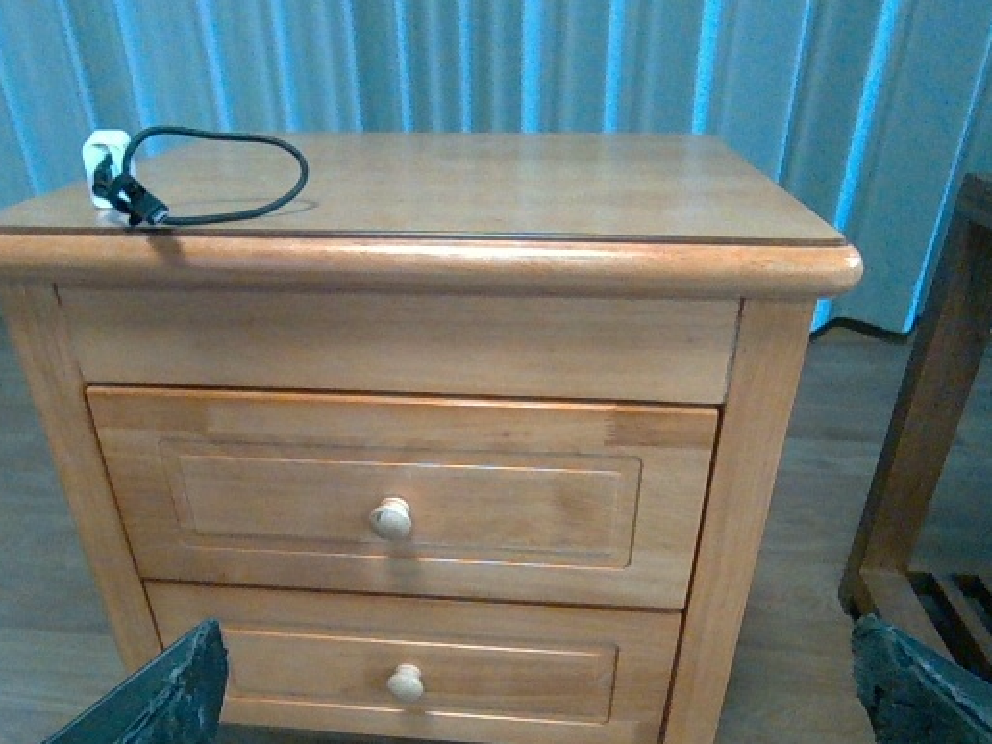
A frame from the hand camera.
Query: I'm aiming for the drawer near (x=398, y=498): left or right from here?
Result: left
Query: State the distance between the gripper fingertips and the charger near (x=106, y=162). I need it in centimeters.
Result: 40.6
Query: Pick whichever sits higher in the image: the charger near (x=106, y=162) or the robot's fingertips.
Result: the charger near (x=106, y=162)
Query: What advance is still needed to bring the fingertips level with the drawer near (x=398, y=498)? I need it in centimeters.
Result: 32.8
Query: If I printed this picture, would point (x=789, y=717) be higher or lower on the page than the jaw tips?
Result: lower
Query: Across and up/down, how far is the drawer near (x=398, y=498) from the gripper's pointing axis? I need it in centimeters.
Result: 5.0 to the left, 18.7 down
